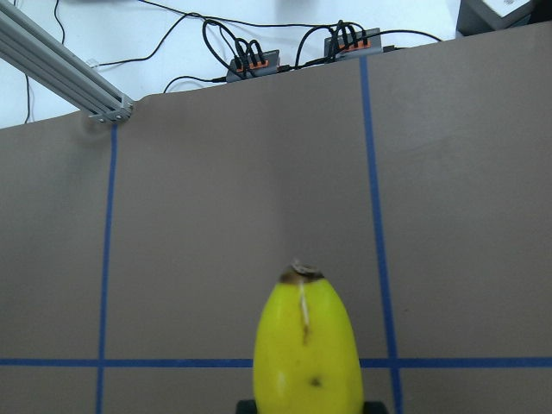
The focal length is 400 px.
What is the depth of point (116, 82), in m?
0.817
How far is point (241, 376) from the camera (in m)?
0.489
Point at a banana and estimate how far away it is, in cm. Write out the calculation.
Pixel: (305, 360)
Edges: (256, 338), (354, 338)
Span in the image = 354 - 256 = 98 px
True span: about 3.5 cm
Depth = focal length * true span / span in the image = 400 * 3.5 / 98 = 14.3 cm
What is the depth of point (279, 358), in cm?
13.2
